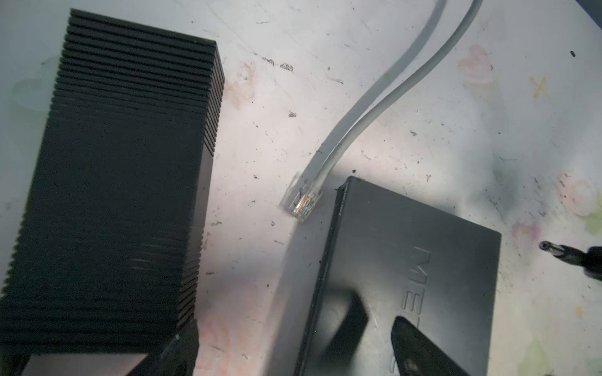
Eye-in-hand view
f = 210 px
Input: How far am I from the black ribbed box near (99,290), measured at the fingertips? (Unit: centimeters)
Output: 8.4cm
